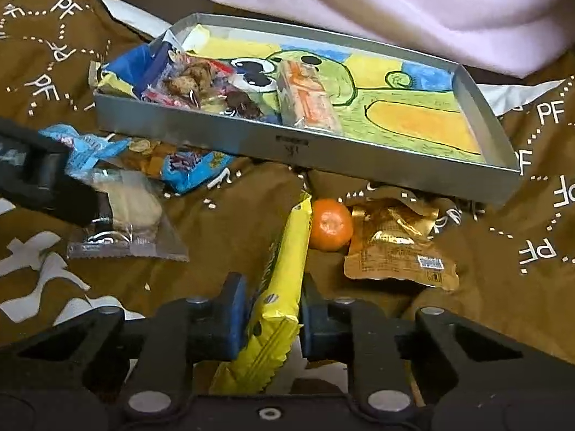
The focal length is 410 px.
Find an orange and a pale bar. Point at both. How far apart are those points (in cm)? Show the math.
Orange: pixel (330, 223), depth ≈ 24.2 cm
Pale bar: pixel (310, 98), depth ≈ 32.7 cm
Difference in the image plane ≈ 9.4 cm
Depth difference = 32.7 − 24.2 = 8.5 cm
Distance = √(difference in the image plane² + depth difference²) = √(9.4² + 8.5²) = 12.7 cm
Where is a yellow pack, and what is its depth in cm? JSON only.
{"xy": [279, 290], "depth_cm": 11.0}
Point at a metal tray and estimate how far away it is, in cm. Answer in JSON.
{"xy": [298, 145], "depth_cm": 29.1}
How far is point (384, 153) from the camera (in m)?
0.281
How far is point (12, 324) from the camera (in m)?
0.136
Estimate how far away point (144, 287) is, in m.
0.195
